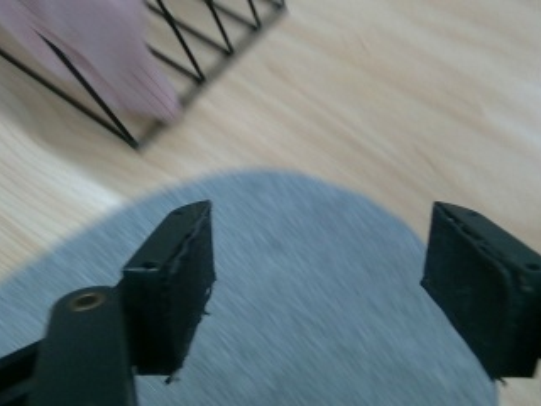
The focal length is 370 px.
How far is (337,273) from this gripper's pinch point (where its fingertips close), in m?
0.093

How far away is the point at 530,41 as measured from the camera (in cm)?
27.7

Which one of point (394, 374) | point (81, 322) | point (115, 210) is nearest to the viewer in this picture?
point (81, 322)

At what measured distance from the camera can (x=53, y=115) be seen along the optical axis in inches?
9.34

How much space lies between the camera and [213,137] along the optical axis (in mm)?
234

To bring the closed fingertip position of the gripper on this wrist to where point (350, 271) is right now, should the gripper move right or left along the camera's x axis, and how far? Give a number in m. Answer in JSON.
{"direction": "right", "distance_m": 0.029}

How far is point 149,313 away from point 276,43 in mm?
242

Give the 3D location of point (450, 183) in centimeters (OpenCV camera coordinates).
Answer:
(11.3, -1.2, 22.5)

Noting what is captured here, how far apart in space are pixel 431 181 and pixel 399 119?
0.049 m

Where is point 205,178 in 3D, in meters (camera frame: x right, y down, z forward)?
(-0.037, -0.014, 0.212)

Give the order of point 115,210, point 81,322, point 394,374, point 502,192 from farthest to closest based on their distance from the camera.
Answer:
point 502,192, point 115,210, point 394,374, point 81,322

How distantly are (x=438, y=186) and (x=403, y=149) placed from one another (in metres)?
0.033

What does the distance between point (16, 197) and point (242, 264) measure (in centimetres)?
13.6

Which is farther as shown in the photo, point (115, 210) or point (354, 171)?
point (354, 171)

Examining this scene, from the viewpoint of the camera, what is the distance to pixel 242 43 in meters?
0.266

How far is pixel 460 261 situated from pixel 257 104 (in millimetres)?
187

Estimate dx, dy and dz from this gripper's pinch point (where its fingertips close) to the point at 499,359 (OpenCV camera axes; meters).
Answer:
(0.031, 0.025, -0.042)

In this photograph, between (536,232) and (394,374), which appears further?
(536,232)

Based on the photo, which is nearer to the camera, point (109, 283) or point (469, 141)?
point (109, 283)

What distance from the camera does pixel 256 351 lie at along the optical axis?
181 millimetres

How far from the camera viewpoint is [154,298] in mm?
69

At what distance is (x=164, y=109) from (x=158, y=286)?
0.177 metres

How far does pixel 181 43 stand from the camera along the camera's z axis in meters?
0.252

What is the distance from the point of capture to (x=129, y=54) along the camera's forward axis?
18.3 cm

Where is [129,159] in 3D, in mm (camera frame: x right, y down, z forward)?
(-85, -26, 226)

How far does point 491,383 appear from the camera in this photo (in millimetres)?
172

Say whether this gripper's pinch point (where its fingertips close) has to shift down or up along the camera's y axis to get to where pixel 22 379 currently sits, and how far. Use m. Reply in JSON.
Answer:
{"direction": "down", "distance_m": 0.024}
